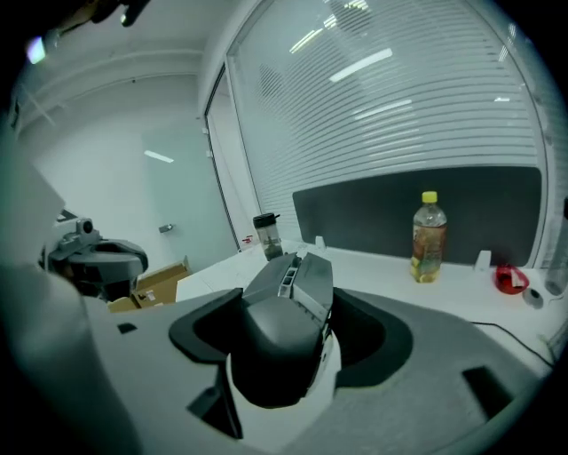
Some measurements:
Could you estimate how far pixel [365, 254] is from the camera?
Answer:
16 inches.
Is pixel [280, 164] farther from the camera than pixel [384, 229], or is it the other way around?
Answer:
Pixel [280, 164].
Please report the distance between the lens and pixel [232, 243].
Answer:
69 inches.
Quick check: how far is pixel [384, 229] from pixel [232, 243]?
Answer:
69 inches.
how far apart pixel [365, 254] and pixel [280, 164]
Answer:
22 inches.
Say the depth of pixel [276, 191].
Answer:
28 inches.
